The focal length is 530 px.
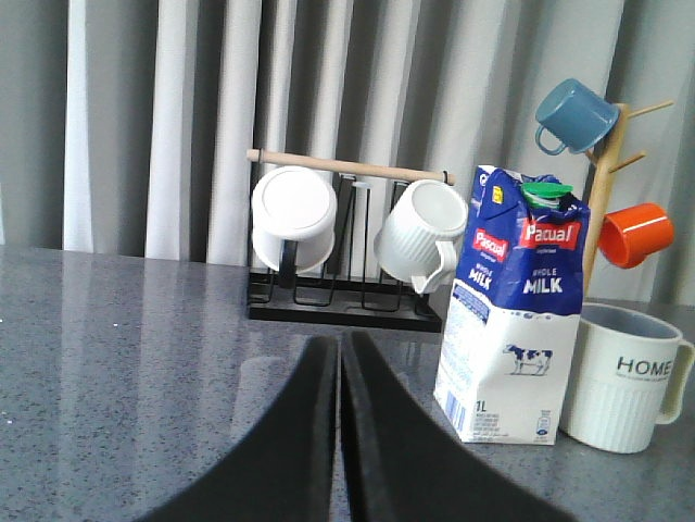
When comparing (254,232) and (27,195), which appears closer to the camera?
(254,232)

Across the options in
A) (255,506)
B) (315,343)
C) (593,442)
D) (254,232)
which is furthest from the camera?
(254,232)

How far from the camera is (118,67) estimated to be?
27.12 inches

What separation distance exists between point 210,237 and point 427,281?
337mm

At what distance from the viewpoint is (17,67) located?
2.194ft

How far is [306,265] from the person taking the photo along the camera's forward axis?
0.576 meters

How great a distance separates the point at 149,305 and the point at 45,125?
321 mm

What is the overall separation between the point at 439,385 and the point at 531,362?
0.307ft

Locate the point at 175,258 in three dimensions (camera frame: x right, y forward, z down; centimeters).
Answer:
(-23.9, 73.9, 2.9)

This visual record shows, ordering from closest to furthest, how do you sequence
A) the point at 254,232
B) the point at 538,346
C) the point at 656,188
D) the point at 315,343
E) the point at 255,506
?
the point at 255,506 < the point at 315,343 < the point at 538,346 < the point at 254,232 < the point at 656,188

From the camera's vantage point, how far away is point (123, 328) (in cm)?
50.5

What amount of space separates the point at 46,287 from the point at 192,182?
23.2cm

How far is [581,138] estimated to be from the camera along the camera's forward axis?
64.9 centimetres

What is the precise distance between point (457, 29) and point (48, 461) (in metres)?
0.680

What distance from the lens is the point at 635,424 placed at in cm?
39.3

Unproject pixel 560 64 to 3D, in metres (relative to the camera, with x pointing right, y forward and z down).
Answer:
(0.304, 0.766, -0.246)

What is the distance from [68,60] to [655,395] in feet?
2.334

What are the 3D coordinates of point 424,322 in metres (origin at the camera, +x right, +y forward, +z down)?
(0.085, 0.599, 0.096)

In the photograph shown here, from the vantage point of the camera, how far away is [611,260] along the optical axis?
2.323 ft

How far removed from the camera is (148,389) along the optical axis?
406 mm

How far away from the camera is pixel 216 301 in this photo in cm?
60.1

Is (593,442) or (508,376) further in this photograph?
(593,442)

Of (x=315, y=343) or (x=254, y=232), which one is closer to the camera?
(x=315, y=343)
